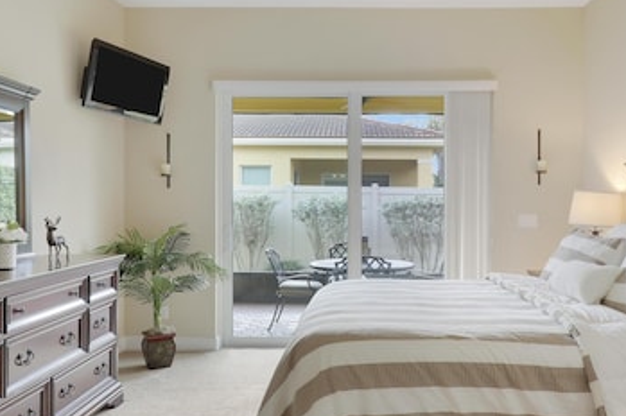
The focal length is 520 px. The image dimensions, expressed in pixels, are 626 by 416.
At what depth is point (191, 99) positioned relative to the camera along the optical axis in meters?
4.74

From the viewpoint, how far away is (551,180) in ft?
14.6

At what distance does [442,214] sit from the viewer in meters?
4.66

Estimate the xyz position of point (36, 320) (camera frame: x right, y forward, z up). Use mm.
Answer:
(-1367, 2690, -562)

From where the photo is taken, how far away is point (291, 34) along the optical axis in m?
4.65

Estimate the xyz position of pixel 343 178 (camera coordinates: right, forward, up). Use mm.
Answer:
(292, 4775, 267)

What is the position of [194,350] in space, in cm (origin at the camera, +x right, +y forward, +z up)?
(-104, 470, -127)

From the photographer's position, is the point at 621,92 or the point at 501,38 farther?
the point at 501,38

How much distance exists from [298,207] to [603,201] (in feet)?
8.30

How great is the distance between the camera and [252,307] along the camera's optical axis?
493 cm

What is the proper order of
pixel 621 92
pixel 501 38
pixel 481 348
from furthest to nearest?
1. pixel 501 38
2. pixel 621 92
3. pixel 481 348

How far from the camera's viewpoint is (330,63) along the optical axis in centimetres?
464

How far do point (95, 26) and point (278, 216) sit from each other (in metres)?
2.15

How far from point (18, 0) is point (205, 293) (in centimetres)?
259

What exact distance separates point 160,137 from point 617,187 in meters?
3.84

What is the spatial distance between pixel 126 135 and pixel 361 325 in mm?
3431

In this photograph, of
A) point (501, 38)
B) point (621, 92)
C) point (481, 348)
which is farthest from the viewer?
point (501, 38)

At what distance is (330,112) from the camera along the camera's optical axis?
4.75 meters

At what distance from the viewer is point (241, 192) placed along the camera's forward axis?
4.90 m

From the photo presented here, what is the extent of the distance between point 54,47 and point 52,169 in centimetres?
85

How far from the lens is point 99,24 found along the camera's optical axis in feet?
14.3

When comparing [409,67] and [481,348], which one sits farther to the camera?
[409,67]

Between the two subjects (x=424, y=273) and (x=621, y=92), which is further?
(x=424, y=273)
